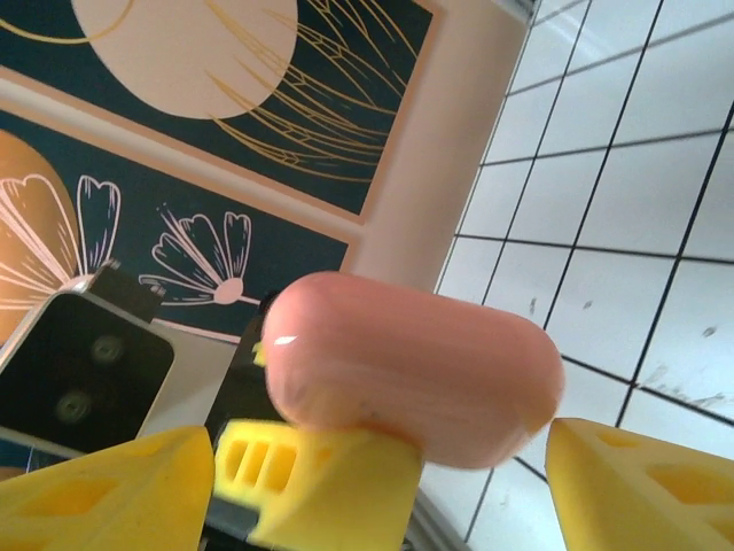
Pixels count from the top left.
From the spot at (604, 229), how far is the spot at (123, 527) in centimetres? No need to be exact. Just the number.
42

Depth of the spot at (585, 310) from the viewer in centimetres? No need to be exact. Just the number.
39

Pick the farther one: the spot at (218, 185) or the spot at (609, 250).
spot at (218, 185)

